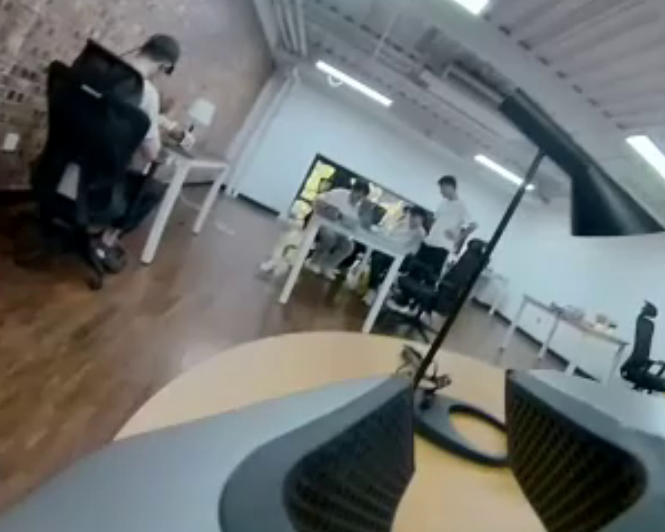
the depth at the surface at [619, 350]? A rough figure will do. 277cm
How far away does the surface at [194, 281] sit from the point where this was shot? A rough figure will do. 250cm
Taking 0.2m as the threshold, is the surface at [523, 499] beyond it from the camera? yes
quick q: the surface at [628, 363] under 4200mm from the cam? yes
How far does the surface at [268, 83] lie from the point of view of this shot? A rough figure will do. 530cm
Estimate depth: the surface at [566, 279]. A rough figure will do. 417cm
